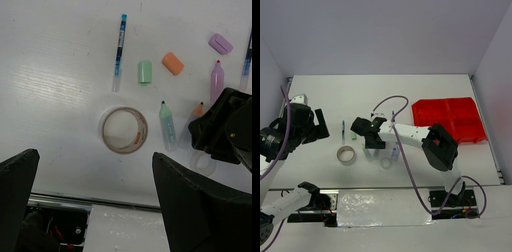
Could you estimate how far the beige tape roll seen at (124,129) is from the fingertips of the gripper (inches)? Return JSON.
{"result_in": 10.7}
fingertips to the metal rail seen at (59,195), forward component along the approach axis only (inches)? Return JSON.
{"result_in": 3.3}
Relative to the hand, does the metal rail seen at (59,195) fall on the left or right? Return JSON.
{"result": "left"}
